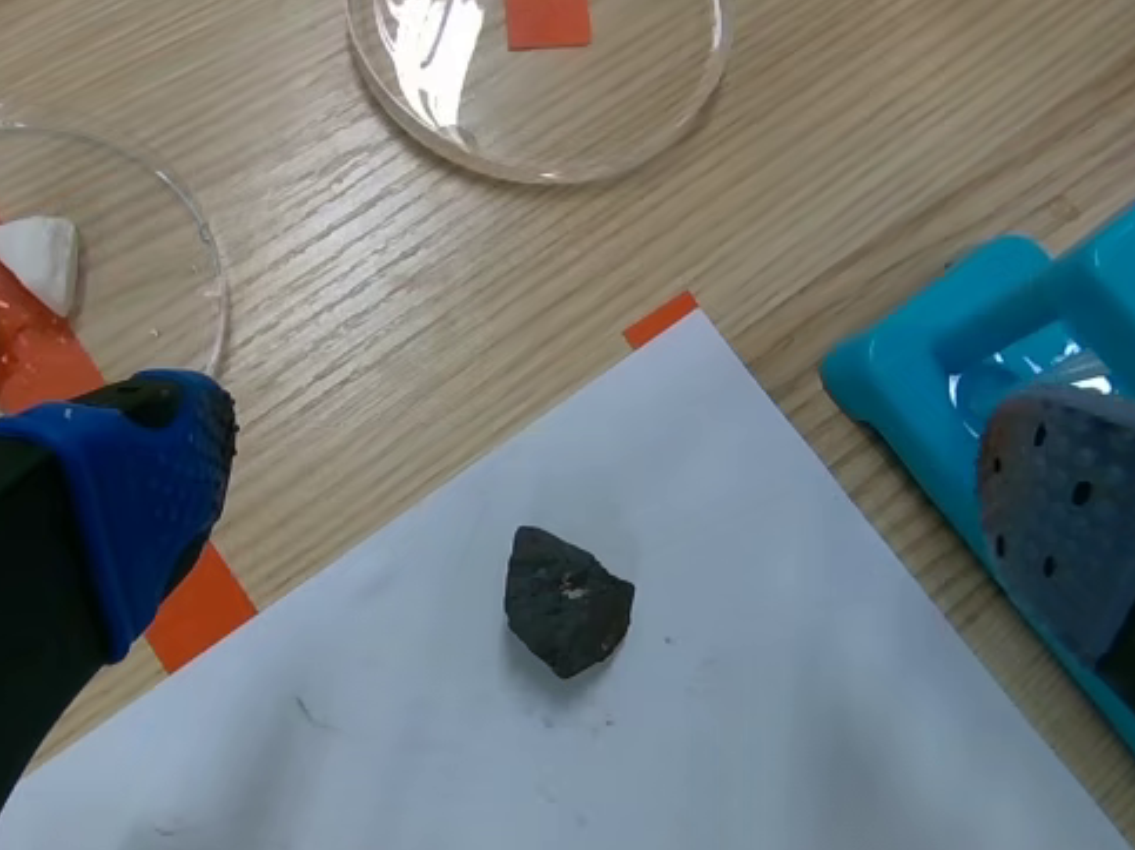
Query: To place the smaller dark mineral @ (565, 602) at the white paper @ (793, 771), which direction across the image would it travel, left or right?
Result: Right
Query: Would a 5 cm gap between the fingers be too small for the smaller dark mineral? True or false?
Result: False
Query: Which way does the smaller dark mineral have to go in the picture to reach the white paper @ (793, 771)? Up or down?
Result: Down
